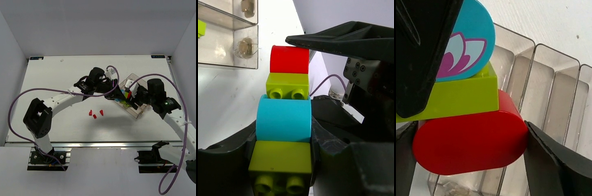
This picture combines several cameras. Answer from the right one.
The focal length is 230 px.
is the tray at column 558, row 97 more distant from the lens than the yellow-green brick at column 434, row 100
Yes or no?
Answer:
Yes
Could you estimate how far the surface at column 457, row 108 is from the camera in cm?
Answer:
11
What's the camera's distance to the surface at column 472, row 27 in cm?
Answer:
10
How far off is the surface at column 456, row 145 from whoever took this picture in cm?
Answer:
12
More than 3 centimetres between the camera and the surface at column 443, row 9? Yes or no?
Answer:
Yes
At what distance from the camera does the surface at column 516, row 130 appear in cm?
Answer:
13
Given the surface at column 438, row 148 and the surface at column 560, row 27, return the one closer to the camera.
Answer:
surface at column 438, row 148
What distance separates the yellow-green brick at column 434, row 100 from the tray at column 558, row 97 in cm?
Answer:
30
